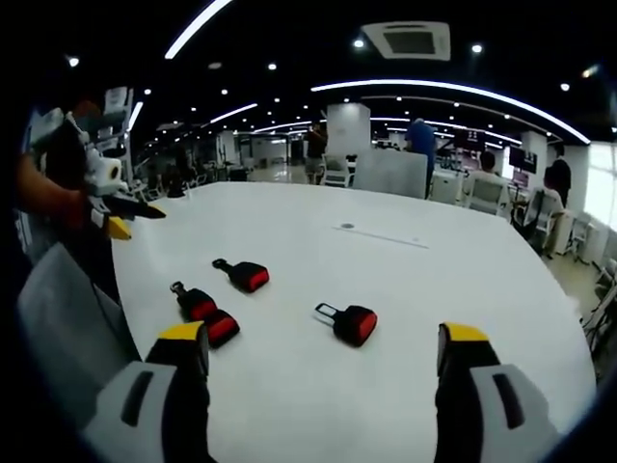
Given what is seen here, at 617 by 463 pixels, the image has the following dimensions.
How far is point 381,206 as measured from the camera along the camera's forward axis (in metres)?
0.83

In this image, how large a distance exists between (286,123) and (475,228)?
6.39 metres

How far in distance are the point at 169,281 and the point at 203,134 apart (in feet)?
21.73

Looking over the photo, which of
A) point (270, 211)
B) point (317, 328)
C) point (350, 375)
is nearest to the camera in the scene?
point (350, 375)

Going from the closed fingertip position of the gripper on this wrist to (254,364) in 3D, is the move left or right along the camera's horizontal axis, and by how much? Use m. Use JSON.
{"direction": "left", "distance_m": 0.079}

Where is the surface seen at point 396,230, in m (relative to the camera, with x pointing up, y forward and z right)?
(0.019, 0.588, 0.247)

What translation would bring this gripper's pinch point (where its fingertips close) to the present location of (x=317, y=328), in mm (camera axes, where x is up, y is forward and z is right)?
(-67, 138, -1)

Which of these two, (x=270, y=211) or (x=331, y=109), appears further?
(x=331, y=109)

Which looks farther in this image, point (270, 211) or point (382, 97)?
point (382, 97)

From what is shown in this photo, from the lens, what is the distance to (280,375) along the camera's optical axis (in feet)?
0.63

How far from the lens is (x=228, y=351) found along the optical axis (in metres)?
0.22

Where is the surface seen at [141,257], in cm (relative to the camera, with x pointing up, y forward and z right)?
(-6.2, 43.3, -51.5)

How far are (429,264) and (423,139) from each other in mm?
2433

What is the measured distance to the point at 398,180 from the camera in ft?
3.51

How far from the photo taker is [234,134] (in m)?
5.58

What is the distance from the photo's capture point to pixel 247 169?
17.605 feet

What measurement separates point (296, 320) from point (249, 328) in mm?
70

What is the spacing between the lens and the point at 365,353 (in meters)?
0.22

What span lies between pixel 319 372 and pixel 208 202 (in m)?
1.07

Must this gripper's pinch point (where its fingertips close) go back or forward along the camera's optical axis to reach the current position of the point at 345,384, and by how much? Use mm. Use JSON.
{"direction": "forward", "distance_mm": 55}

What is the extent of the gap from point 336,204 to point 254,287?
61.4cm

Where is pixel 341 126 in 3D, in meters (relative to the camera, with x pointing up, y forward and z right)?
(3.105, 5.160, 0.737)

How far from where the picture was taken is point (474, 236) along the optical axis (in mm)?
534

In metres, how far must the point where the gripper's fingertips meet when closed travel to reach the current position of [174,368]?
0.09

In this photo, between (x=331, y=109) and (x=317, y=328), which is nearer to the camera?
(x=317, y=328)

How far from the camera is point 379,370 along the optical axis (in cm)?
19.4

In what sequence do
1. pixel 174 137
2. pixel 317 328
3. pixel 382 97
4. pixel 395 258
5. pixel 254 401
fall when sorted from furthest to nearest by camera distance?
pixel 174 137, pixel 382 97, pixel 395 258, pixel 317 328, pixel 254 401
